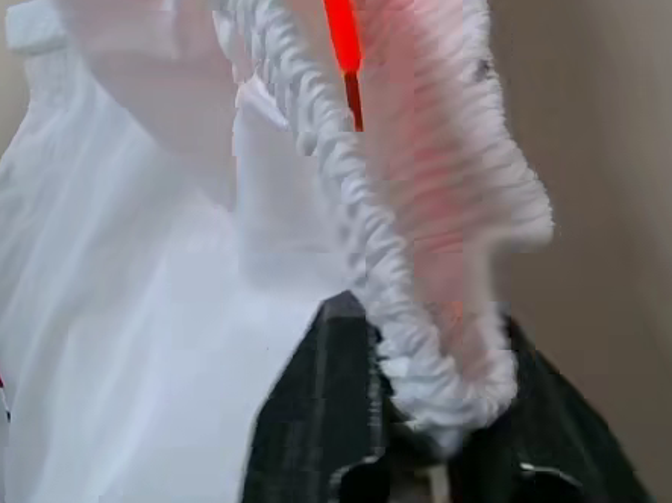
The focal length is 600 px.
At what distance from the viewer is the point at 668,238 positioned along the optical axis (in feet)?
0.375

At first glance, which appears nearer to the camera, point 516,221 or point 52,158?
point 516,221

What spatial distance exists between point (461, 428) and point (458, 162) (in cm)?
3.5

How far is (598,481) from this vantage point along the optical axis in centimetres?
6.0

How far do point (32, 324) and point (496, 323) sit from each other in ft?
0.627

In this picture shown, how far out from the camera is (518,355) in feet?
0.216

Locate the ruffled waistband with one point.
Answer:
(410, 278)

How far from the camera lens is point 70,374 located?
0.194m

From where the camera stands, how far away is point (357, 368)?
0.209 ft

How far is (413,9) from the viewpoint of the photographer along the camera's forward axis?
9.1 centimetres

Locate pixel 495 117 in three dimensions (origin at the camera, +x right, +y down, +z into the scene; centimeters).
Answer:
(2.1, -1.8, 7.9)

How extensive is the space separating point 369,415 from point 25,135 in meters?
0.221

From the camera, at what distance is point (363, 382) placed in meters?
0.062

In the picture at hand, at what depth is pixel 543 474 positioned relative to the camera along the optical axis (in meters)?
0.058

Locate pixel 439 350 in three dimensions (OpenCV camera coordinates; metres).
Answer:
(0.011, 0.011, 0.064)

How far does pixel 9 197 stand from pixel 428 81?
200 millimetres

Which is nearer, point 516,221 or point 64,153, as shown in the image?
point 516,221
